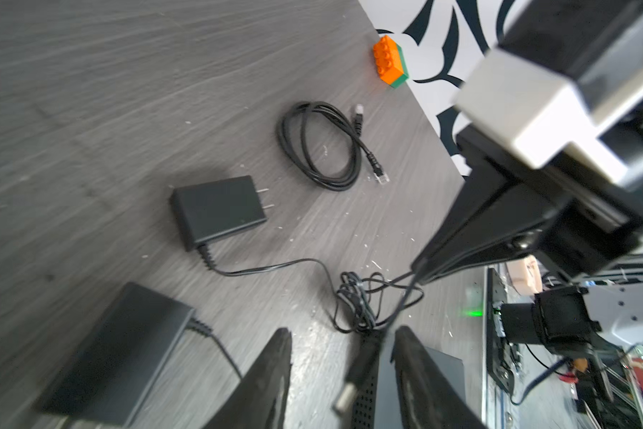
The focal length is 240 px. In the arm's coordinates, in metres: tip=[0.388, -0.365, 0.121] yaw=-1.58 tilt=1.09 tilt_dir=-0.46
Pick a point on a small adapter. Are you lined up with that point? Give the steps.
Small adapter: pixel (217, 209)
Where the gripper would land if it went straight down: (241, 340)
Offset right in the image ≈ -0.039 m
Offset up in the image ≈ 0.071 m
Image right, in the arm's axes = (cos(yaw), sin(yaw)) = (cos(-1.58), sin(-1.58)) = (-0.009, -1.000)
Image up, in the arm's axes = (-sin(yaw), cos(yaw)) = (1.000, -0.009)
Move = offset right × image right + offset up × image up = -0.039 × (-0.009, -1.000) + 0.071 × (1.000, -0.009) = (0.071, 0.038) m
New position = tip + move = (0.388, -0.365) + (0.071, 0.038) = (0.459, -0.327) m
Distance to move = √(0.071² + 0.038²) = 0.081 m
Lined up (within 0.02 m)? 0.081 ≥ 0.02, so no
